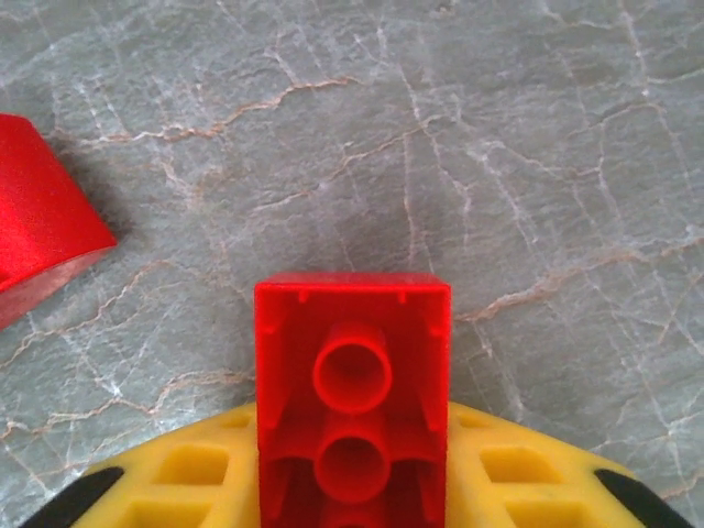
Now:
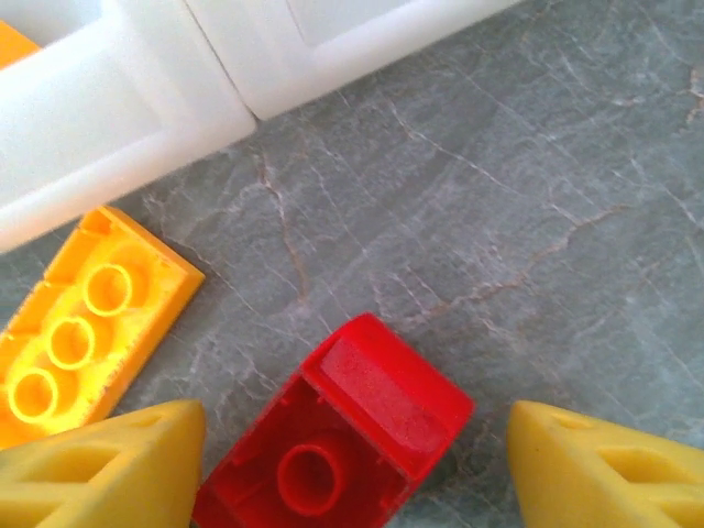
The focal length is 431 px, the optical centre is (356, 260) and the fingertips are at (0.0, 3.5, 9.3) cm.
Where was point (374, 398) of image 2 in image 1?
out of view
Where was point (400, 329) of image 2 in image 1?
[72, 150]
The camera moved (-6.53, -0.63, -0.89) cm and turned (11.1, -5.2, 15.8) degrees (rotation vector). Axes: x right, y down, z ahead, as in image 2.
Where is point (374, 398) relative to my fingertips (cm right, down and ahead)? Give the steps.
Same point in image 1: out of view, so can't triangulate
Estimated depth ≈ 8.2 cm
Right of the camera = (x − centre x) × depth ÷ focal length = (374 − 356) × 8.2 ÷ 431 = 0.3 cm
Down from the camera = (y − centre y) × depth ÷ focal length = (398 − 260) × 8.2 ÷ 431 = 2.6 cm
From the fingertips = (right, down, depth) − fingertips = (0.3, 2.6, 8.2) − (0.0, 3.5, 9.3) = (0.3, -0.9, -1.1) cm
Would closing now pinch that exact spot? maybe
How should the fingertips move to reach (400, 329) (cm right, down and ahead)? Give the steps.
Same point in image 1: (72, 150)
Lens distortion: small
With the camera's turn undone = (72, 150) rotated by (-11.1, 5.2, -15.8) degrees = (121, 308)
Disparity in x = 121 − 400 = -279 px
Pixels from centre = 121 − 356 = -235 px
Depth = (focal length × move right − pixels from centre × move ahead) ÷ disparity = (431 × (-6.53) − (-235) × (-0.89)) ÷ (-279) = (-2814.43 − 209.15) ÷ (-279) = -3023.58 ÷ (-279) = 10.8 cm
Right of the camera = (x − centre x) × depth ÷ focal length = (400 − 356) × 10.8 ÷ 431 = 1.1 cm
Down from the camera = (y − centre y) × depth ÷ focal length = (329 − 260) × 10.8 ÷ 431 = 1.7 cm
From the fingertips = (right, down, depth) − fingertips = (1.1, 1.7, 10.8) − (0.0, 3.5, 9.3) = (1.1, -1.8, 1.5) cm
Would closing now pinch that exact spot? no
